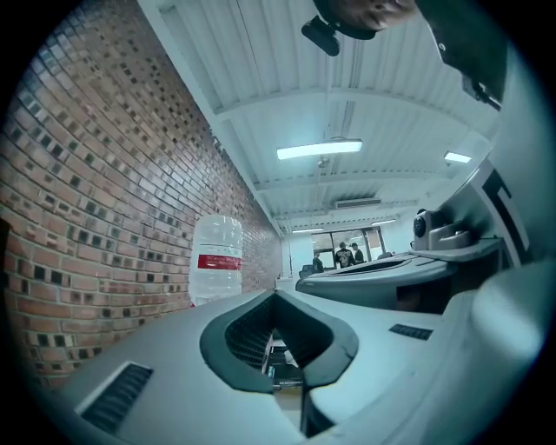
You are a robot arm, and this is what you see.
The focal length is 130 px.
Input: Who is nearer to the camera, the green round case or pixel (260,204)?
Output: I'd need a view that shows the green round case, and this one doesn't.
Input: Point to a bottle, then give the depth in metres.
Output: (216,259), 0.49m
